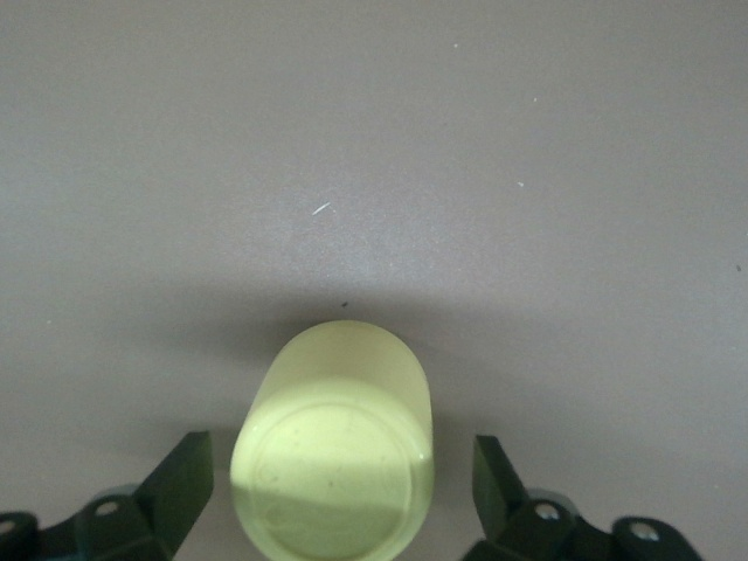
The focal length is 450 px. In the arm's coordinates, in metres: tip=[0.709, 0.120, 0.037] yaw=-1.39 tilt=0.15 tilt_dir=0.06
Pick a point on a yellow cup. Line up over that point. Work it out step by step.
Yellow cup: at (333, 458)
Where the gripper would land: (347, 446)
Offset right in the image ≈ -0.002 m
Offset up in the image ≈ 0.012 m (as if seen from straight overhead; perspective puts the point's pixel below the landing spot)
Image right, in the arm's axes = (cos(yaw), sin(yaw)) = (cos(-1.39), sin(-1.39)) = (0.180, -0.984)
Image up, in the arm's axes = (-sin(yaw), cos(yaw)) = (0.984, 0.180)
Move = offset right * image right + offset up * image up = -0.002 * (0.180, -0.984) + 0.012 * (0.984, 0.180) = (0.011, 0.004) m
Target = tip + move = (0.709, 0.120) + (0.011, 0.004) = (0.720, 0.124) m
Length of the move = sqrt(0.011^2 + 0.004^2) = 0.012 m
Already lined up (within 0.02 m)? 0.012 < 0.02, so yes
